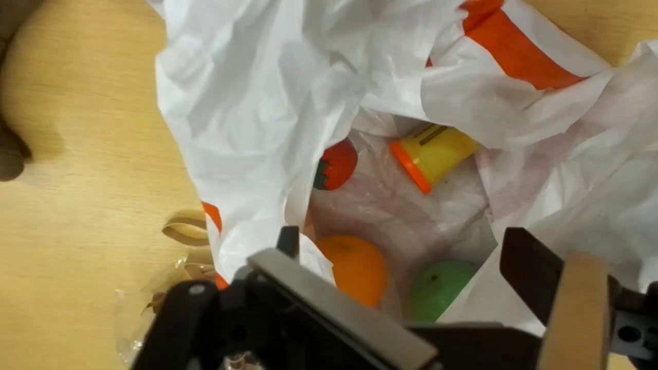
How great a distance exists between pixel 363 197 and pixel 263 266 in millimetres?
246

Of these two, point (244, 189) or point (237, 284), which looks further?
point (244, 189)

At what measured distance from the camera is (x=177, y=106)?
18.3 centimetres

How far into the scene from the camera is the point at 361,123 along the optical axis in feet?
1.013

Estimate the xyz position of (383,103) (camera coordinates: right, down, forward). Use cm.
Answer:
(3.2, -5.0, 22.5)

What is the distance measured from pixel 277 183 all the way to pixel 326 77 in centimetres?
6.8

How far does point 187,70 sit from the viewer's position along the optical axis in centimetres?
17.9

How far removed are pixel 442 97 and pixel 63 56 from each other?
31.1 centimetres

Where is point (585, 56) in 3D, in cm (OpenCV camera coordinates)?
(15.6, -8.0, 23.1)

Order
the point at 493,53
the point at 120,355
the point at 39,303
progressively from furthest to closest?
the point at 39,303 → the point at 120,355 → the point at 493,53

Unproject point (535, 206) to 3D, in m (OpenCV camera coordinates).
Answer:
(0.154, 0.015, 0.284)

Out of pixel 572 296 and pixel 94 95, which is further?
pixel 94 95

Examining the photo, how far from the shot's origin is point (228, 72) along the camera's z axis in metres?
0.181

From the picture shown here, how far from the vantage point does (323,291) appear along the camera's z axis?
0.313ft

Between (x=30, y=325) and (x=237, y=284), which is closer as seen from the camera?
(x=237, y=284)

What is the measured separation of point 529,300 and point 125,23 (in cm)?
33.6

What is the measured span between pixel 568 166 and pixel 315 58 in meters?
0.196

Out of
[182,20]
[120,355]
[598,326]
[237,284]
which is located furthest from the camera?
[120,355]

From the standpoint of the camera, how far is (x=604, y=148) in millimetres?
248

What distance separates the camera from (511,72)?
223 millimetres

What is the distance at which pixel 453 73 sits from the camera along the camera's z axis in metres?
0.215

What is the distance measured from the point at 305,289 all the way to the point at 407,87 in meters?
0.153

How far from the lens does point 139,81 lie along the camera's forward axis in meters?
0.322
